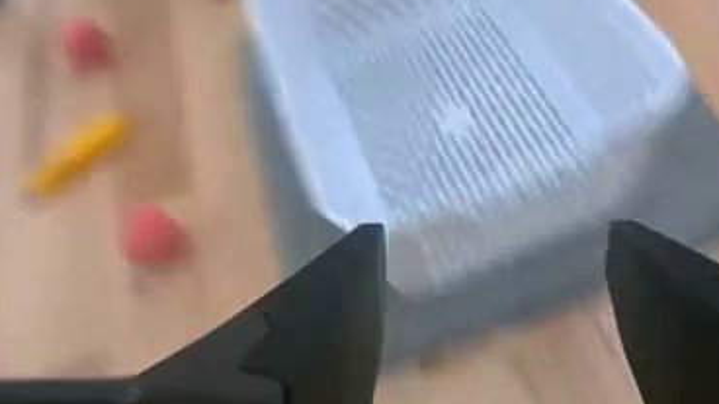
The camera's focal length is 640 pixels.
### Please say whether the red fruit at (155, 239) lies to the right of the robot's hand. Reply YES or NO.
NO

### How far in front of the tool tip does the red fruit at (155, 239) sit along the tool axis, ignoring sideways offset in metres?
0.18 meters

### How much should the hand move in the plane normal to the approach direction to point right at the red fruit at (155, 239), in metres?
0.15 meters left; 0.10 meters down

